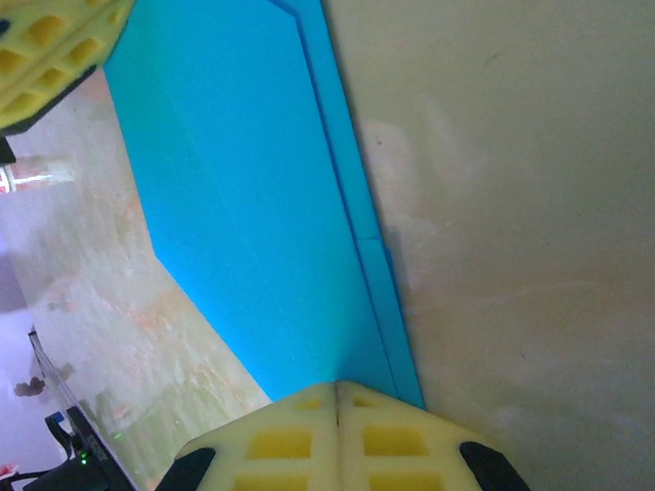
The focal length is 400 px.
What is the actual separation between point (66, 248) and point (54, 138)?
0.284 feet

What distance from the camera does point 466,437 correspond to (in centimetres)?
6.6

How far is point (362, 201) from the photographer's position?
0.07 meters

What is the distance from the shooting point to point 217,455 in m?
0.06

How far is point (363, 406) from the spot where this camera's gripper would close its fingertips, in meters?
0.02

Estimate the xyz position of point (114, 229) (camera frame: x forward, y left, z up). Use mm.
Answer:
(178, 97, 7)

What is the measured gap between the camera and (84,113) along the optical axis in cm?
16.2

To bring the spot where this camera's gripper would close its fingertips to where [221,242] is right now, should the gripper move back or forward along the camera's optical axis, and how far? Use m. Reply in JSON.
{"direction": "forward", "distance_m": 0.020}

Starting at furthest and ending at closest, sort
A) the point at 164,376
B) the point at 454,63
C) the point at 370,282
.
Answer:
the point at 164,376 → the point at 370,282 → the point at 454,63

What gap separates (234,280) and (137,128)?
6.2 cm

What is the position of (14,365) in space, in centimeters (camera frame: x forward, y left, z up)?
(61.2, 49.0, -18.6)

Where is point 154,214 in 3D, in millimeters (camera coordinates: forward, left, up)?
(141, 63, 11)

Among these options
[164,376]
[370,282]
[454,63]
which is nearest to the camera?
[454,63]

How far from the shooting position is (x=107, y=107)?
14.4 cm

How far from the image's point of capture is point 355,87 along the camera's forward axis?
6.7 centimetres

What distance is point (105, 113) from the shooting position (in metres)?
0.15

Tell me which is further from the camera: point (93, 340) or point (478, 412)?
point (93, 340)

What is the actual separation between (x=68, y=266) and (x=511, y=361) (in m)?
0.30

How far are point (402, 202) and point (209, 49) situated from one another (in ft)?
0.19

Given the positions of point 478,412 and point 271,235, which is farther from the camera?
point 271,235

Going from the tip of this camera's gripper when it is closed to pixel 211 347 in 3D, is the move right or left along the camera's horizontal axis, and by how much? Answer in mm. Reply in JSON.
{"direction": "left", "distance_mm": 44}

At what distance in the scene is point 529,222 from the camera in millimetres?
54

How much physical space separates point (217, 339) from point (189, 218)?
1.67 inches

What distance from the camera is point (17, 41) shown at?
8.9 centimetres

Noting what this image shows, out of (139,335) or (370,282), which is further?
(139,335)

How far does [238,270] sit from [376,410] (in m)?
0.05

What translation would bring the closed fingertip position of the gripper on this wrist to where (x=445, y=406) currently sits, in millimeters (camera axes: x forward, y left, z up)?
(-19, -20, 7)
